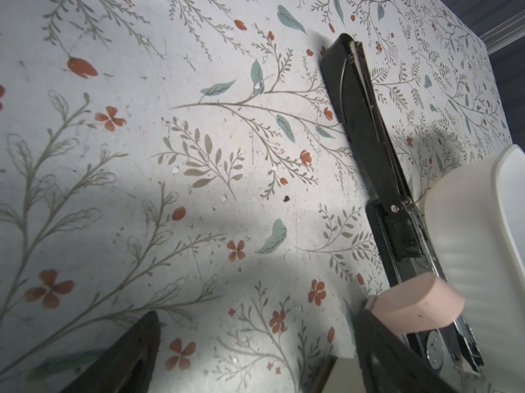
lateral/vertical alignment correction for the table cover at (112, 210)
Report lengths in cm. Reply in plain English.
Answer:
In the wrist camera view, aligning the jaws with the table cover at (112, 210) takes a move of 6.8 cm to the left and 3.5 cm up.
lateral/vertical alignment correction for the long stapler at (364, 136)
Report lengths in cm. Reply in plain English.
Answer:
In the wrist camera view, aligning the jaws with the long stapler at (364, 136) takes a move of 9.4 cm to the right and 4.6 cm up.
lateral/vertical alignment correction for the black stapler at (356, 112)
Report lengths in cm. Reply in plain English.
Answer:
In the wrist camera view, aligning the jaws with the black stapler at (356, 112) takes a move of 8.7 cm to the right and 6.3 cm up.
